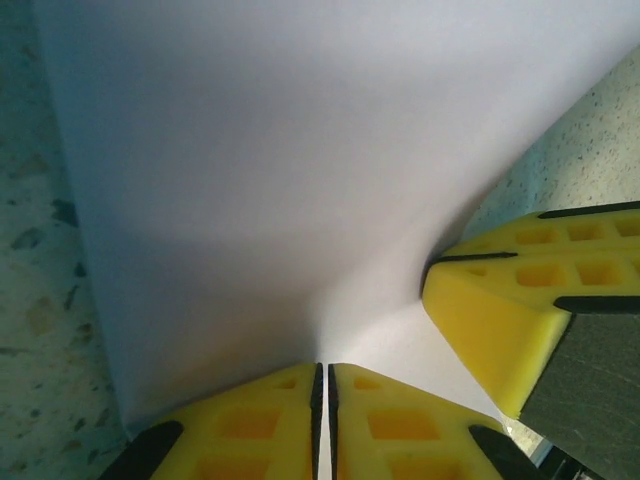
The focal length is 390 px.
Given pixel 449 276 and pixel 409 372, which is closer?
pixel 449 276

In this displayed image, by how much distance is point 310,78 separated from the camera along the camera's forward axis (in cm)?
6.8

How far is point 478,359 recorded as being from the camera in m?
0.099

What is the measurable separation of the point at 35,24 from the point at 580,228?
0.124m

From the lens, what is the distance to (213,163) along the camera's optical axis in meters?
0.063

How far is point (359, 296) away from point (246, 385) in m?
0.035

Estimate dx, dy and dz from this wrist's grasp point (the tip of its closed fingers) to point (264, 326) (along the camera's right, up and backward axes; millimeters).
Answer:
(-13, 16, 13)

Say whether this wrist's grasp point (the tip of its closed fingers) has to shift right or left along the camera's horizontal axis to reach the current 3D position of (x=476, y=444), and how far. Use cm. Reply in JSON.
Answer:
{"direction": "right", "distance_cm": 2.2}

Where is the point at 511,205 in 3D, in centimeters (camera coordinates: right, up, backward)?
(6.9, 1.2, -13.9)

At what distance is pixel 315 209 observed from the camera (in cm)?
7.9

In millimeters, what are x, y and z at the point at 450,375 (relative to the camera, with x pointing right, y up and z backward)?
(48, -50, -144)

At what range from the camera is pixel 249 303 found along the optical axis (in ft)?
0.249

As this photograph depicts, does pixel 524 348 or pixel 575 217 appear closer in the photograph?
pixel 524 348

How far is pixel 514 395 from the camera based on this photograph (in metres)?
0.093

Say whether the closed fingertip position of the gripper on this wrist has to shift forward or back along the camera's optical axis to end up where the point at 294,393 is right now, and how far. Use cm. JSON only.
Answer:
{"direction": "back", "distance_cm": 2.0}

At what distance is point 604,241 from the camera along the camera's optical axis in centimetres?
9.7

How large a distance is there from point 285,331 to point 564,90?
0.124m

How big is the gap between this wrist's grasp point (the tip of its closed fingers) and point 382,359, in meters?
0.025

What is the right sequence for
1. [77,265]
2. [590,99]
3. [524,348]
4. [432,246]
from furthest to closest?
[590,99] > [432,246] > [524,348] > [77,265]

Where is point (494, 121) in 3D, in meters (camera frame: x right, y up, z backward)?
(0.050, 0.034, -0.111)

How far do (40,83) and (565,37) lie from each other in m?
0.130

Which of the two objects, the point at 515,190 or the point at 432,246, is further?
the point at 515,190

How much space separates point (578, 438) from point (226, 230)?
3.63 inches

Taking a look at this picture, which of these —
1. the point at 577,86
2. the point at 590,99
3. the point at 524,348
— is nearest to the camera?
the point at 524,348

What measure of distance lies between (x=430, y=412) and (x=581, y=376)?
40mm

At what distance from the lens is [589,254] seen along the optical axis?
0.304ft

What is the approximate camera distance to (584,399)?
0.085 metres
